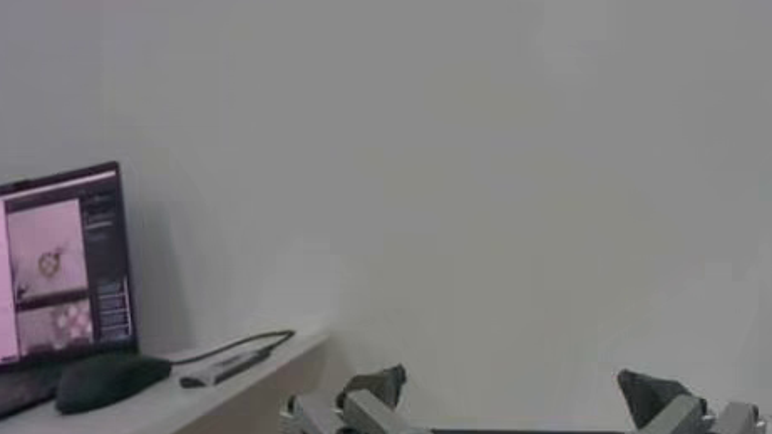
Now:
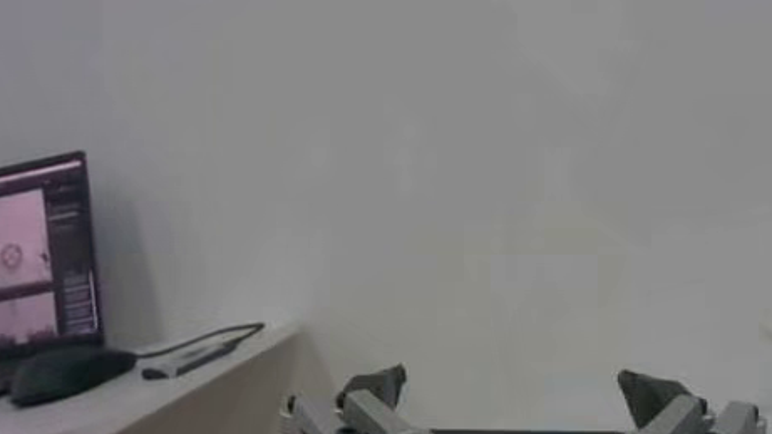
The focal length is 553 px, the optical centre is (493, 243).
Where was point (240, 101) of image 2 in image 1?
[268, 110]
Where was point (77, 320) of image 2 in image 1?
[112, 327]
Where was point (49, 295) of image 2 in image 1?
[85, 302]
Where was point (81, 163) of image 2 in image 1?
[115, 173]
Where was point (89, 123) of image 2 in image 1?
[122, 133]
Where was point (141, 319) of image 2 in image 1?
[173, 324]
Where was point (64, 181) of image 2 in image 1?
[99, 191]
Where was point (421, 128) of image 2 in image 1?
[446, 136]
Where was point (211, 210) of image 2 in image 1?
[240, 218]
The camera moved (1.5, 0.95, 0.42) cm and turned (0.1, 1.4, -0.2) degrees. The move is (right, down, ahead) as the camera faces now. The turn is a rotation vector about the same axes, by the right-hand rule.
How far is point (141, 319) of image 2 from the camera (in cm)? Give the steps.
Match in image 1: (173, 324)
Lens distortion: small
Corrected for the turn = (173, 324) rotated by (-0.1, -1.4, 0.2) degrees = (154, 325)
Disparity in x = 154 - 141 = 13 px
Pixels from centre = 154 - 493 = -339 px
Depth = (focal length · move right - pixels from centre · move ahead) / disparity = (553 · 1.5 - (-339) · 0.42) / 13 = (829.5 - (-142.38)) / 13 = 971.88 / 13 = 74.8 cm
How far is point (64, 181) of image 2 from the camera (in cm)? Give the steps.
Match in image 1: (99, 191)
Lens distortion: small
Corrected for the turn = (99, 191) rotated by (-0.1, -1.4, 0.2) degrees = (79, 190)
Disparity in x = 79 - 64 = 15 px
Pixels from centre = 79 - 493 = -414 px
Depth = (focal length · move right - pixels from centre · move ahead) / disparity = (553 · 1.5 - (-414) · 0.42) / 15 = (829.5 - (-173.88)) / 15 = 1003.38 / 15 = 66.9 cm
